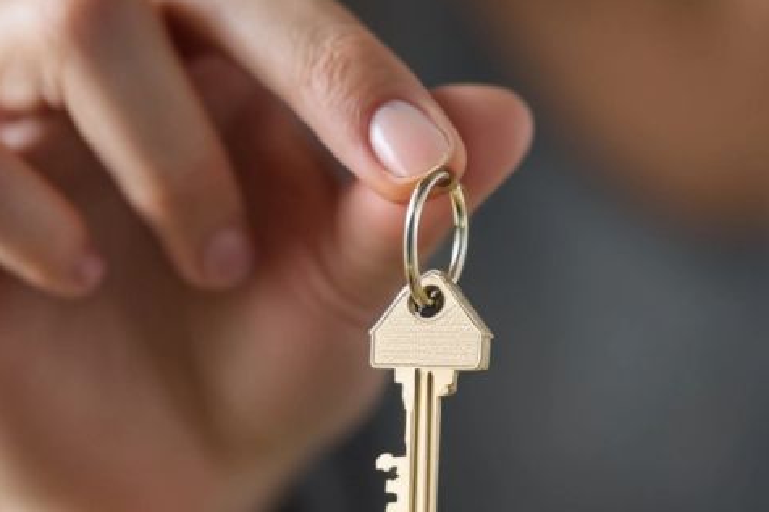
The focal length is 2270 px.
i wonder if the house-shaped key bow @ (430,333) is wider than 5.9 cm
no

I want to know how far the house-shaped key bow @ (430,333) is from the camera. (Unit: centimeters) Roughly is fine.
46 cm

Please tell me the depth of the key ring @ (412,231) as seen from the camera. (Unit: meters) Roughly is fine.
0.46 m

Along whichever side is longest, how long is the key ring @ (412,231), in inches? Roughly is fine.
1 in

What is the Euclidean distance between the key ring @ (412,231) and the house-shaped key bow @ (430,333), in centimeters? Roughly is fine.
2 cm

